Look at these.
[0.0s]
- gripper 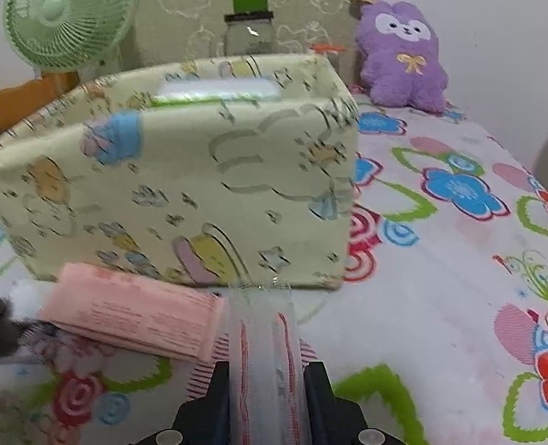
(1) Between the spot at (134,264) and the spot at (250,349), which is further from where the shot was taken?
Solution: spot at (134,264)
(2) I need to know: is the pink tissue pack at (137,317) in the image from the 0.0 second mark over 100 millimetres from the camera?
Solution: yes
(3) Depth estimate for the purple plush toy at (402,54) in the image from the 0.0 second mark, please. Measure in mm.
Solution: 444
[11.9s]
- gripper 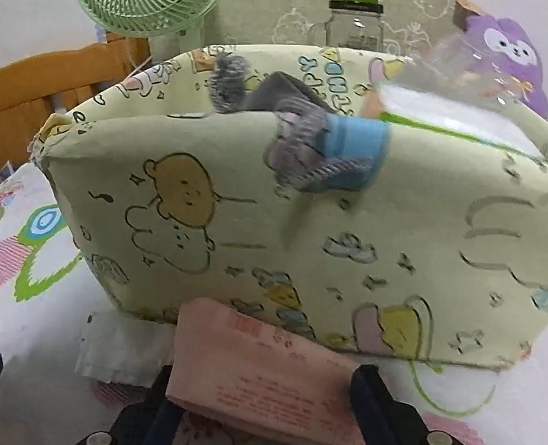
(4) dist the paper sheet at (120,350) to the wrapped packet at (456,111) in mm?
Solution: 149
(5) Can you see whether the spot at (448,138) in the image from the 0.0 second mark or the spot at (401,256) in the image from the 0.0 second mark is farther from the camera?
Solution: spot at (448,138) in the image from the 0.0 second mark
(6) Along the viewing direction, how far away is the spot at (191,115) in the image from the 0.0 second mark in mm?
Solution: 123
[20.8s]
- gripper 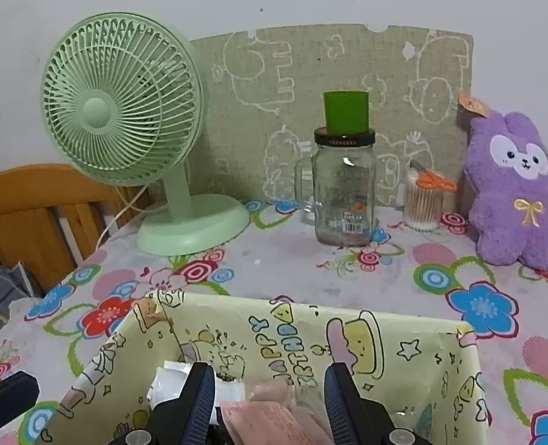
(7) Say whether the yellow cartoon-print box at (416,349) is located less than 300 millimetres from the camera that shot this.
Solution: yes
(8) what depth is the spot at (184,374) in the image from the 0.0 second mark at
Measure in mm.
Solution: 138
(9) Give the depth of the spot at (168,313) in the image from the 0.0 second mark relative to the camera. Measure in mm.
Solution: 153
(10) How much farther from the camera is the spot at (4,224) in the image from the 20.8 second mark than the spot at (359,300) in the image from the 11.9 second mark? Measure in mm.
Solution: 663
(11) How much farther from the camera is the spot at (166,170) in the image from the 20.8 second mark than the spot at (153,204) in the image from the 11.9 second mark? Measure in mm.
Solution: 290
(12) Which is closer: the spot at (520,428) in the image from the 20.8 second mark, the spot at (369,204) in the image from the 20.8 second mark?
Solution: spot at (520,428) in the image from the 20.8 second mark
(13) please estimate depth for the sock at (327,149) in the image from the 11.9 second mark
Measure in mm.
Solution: 80
